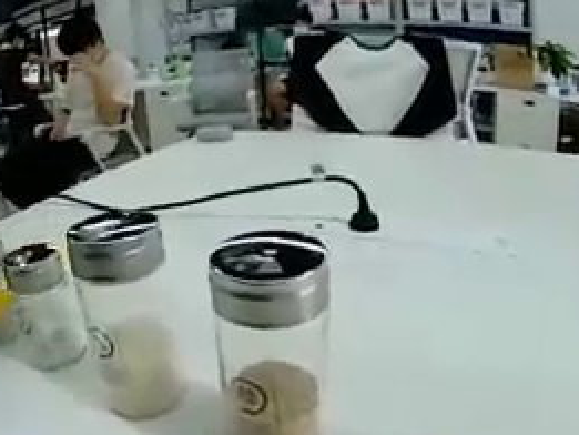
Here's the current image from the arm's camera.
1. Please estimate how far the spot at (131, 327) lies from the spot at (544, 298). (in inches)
around 14 inches
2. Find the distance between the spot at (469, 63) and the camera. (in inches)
around 75 inches
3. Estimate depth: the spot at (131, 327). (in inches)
around 10 inches
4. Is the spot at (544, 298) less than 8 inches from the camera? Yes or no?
no
